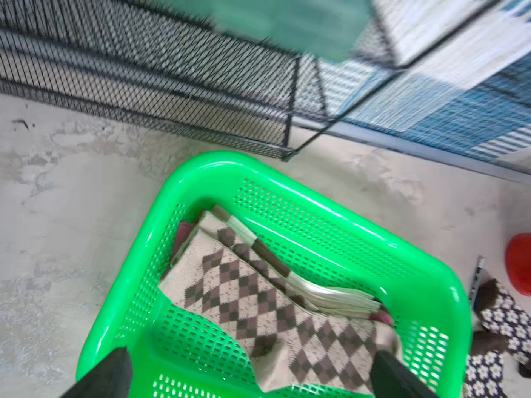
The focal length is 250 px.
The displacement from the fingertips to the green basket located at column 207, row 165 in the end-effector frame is 4.9 cm to the left, 2.4 cm up and 17.1 cm forward.
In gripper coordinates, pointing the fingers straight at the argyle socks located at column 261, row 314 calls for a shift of 0.3 cm to the right and 13.3 cm down.
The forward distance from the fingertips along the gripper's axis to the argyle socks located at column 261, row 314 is 15.1 cm.
